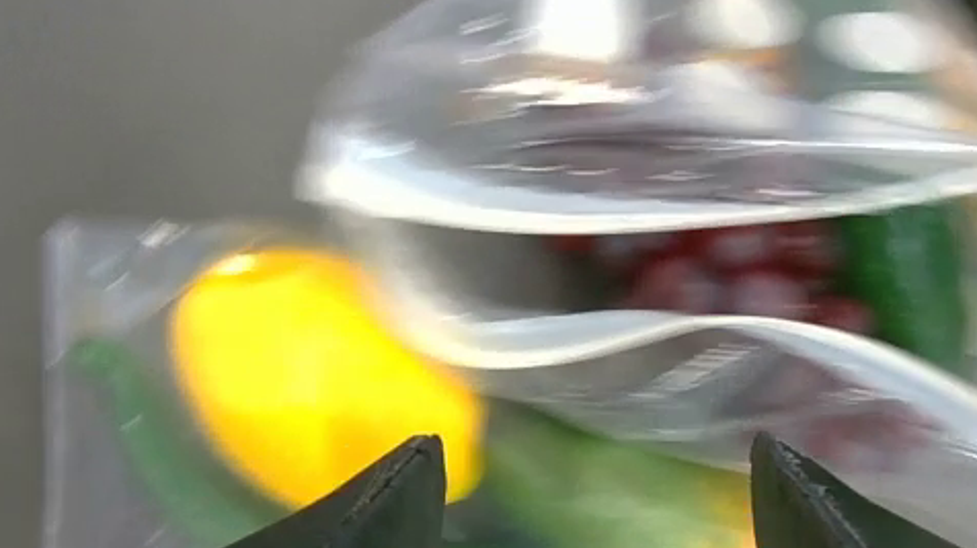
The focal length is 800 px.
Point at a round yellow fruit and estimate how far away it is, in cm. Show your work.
Position in the image: (302, 390)
Opposite edges: (239, 473), (388, 332)
Apparent size = sqrt((388 - 239)^2 + (473 - 332)^2) = 205 px
True size ≈ 5.1 cm
Distance from the camera = focal length * true size / apparent size = 800 * 5.1 / 205 = 19.9 cm
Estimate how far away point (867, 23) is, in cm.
22.4
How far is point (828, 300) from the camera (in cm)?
24.2
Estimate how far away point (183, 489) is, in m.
0.200
